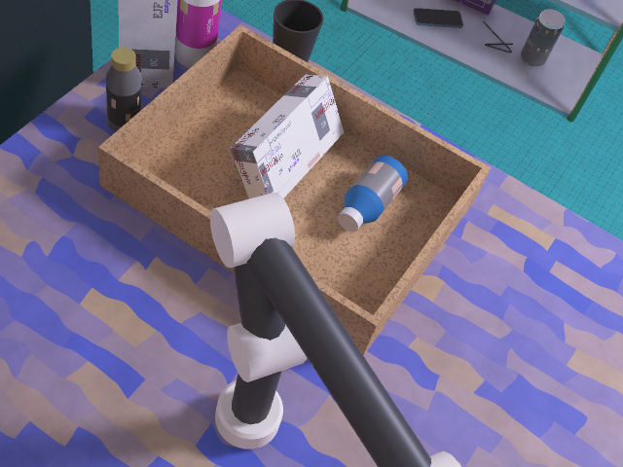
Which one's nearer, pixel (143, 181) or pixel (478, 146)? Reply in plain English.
Pixel (143, 181), it seems.
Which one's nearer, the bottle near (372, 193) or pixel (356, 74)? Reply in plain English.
The bottle near (372, 193), it seems.
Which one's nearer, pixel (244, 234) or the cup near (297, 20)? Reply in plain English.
Pixel (244, 234), it seems.
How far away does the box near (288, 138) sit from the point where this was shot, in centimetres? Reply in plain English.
The depth is 112.6 cm.
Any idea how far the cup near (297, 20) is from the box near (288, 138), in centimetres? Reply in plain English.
That's roughly 24.0 cm.
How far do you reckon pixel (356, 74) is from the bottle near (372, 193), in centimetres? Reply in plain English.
Straight line: 135.8 cm.
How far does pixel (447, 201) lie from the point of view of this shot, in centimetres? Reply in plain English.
The depth is 120.6 cm.
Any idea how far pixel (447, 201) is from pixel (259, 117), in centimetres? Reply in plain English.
Roughly 28.5 cm in a straight line.
